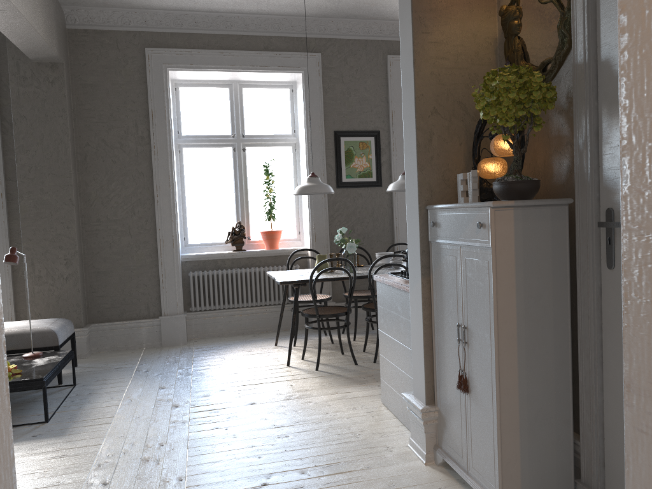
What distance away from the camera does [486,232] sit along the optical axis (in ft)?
7.25

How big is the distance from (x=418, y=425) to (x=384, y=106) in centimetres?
414

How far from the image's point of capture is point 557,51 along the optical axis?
235 cm

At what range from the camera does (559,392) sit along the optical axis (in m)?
2.28

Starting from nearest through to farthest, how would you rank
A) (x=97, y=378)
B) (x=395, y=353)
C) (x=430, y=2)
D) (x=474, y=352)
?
(x=474, y=352) → (x=430, y=2) → (x=395, y=353) → (x=97, y=378)

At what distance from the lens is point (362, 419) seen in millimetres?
3461

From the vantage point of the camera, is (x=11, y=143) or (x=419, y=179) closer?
(x=419, y=179)

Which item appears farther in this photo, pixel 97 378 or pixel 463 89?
pixel 97 378

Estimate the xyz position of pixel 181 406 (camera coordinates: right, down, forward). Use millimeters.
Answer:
(-1149, 1104, 3843)

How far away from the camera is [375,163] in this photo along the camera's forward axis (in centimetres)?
622

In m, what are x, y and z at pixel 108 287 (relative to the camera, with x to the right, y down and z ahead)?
(-2.39, 0.43, 5.58)

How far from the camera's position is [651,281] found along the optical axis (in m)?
0.89

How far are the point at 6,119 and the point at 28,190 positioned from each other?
73 cm

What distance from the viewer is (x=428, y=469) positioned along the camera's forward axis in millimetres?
2764

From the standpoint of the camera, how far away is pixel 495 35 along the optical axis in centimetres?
284

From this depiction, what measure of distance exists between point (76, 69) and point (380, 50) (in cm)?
309

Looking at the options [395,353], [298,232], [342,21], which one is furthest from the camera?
[298,232]

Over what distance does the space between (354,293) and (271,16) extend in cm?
294

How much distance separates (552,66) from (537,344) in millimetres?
1170

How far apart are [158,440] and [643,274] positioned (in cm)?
305

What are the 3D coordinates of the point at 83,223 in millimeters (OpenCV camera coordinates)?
(-2605, -202, 5497)

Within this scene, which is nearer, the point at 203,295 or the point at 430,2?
the point at 430,2

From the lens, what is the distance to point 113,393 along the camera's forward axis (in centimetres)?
422
